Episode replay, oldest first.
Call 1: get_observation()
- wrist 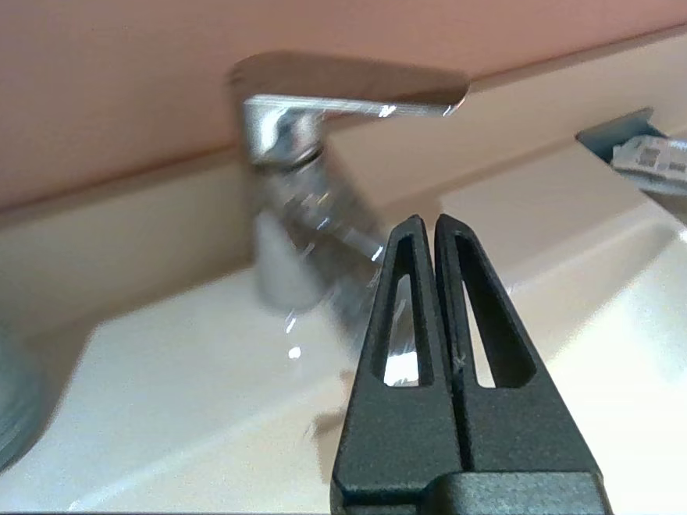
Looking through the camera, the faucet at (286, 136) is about 24.5 centimetres away.
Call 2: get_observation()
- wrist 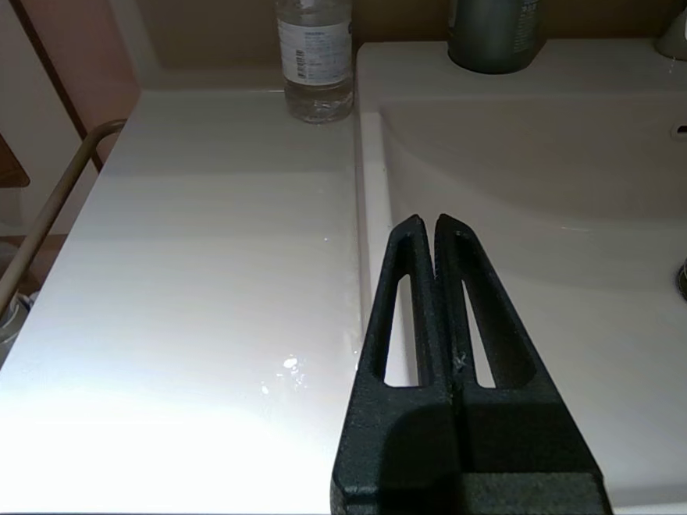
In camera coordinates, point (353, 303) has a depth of 34.3 centimetres.
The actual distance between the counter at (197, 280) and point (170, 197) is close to 9.9 centimetres.
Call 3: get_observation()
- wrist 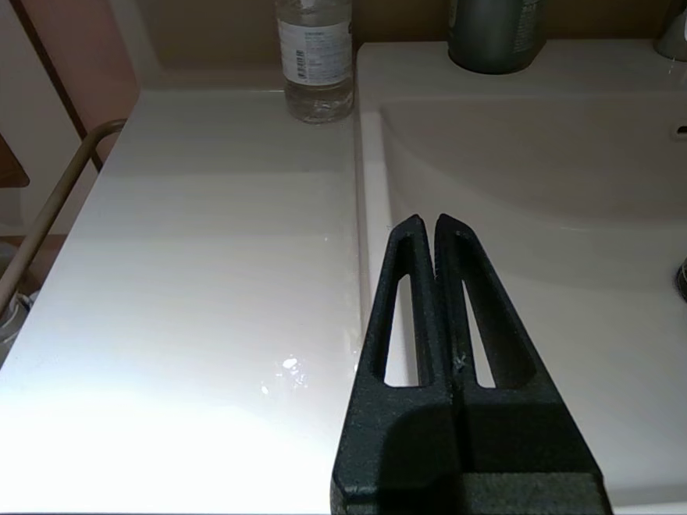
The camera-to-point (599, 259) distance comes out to 43.7 centimetres.
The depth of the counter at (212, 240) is 39.2 centimetres.
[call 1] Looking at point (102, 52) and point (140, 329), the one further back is point (140, 329).
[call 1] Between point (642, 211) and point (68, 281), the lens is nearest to point (68, 281).
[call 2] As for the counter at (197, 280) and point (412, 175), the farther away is point (412, 175).
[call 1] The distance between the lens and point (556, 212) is 38.9 centimetres.
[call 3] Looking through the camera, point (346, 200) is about 41.8 centimetres away.
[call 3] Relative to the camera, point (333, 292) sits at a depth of 35.2 centimetres.
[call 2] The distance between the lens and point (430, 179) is 44.5 centimetres.
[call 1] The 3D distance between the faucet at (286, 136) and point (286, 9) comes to 7.8 centimetres.
